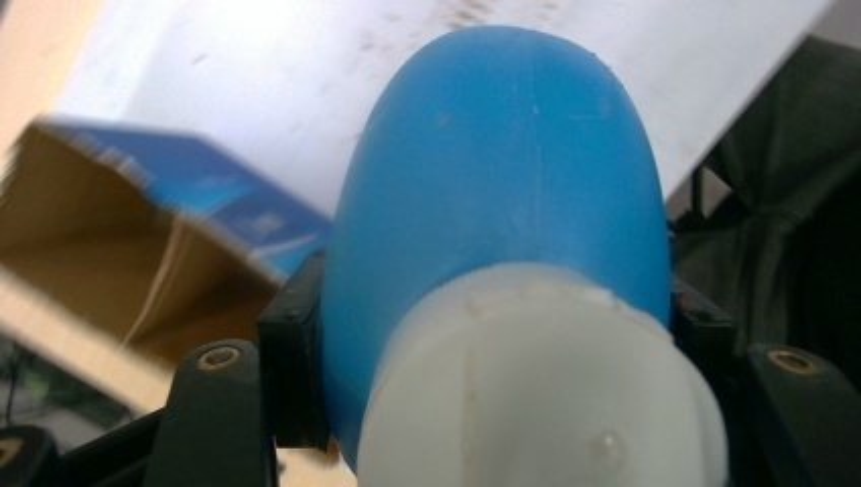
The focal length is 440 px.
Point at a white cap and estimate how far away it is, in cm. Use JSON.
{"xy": [539, 390], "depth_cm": 5.9}
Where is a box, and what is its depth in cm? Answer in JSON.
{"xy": [157, 240], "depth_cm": 38.9}
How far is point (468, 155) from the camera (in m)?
0.09
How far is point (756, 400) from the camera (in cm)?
7.2
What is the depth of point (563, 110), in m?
0.09
